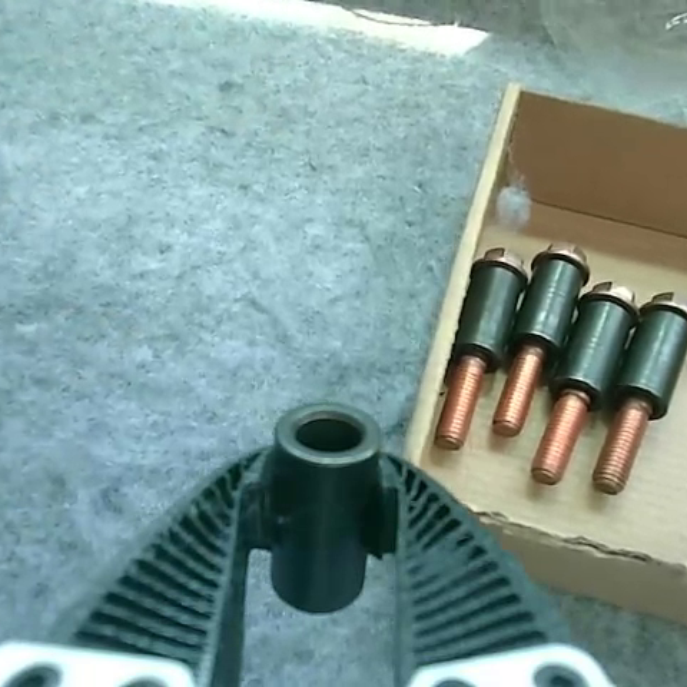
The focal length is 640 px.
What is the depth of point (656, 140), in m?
0.227
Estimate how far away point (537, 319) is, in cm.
21.2
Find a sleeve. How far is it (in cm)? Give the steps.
Position in the image: (318, 521)
Endpoints: (314, 405), (336, 610)
Span in the image = sqrt((336 - 314)**2 + (610 - 405)**2) = 206 px
Physical span ~ 3.9 cm
Distance from the camera = focal length * physical span / span in the image = 640 * 3.9 / 206 = 12.1 cm
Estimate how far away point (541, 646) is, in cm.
7.7
